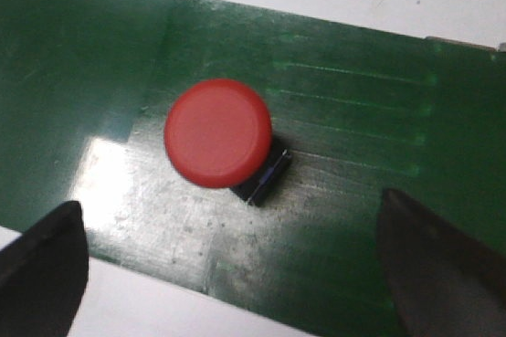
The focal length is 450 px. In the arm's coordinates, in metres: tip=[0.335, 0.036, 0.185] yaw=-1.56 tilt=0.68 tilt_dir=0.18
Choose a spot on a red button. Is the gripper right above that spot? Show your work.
Red button: pixel (218, 131)
Spot straight below the gripper: (267, 240)
Gap right in the picture ≈ -0.009 m
Gap up in the picture ≈ 0.032 m
Picture right, in the arm's axes = (cos(yaw), sin(yaw)) = (cos(-1.56), sin(-1.56)) = (0.011, -1.000)
Picture up, in the arm's axes = (-sin(yaw), cos(yaw)) = (1.000, 0.011)
Move = gap right * picture right + gap up * picture up = -0.009 * (0.011, -1.000) + 0.032 * (1.000, 0.011) = (0.032, 0.009) m
Target = tip + move = (0.335, 0.036) + (0.032, 0.009) = (0.367, 0.045) m
Distance to move = sqrt(0.032^2 + 0.009^2) = 0.033 m
Lined up (within 0.02 m)? 0.033 >= 0.02, so no
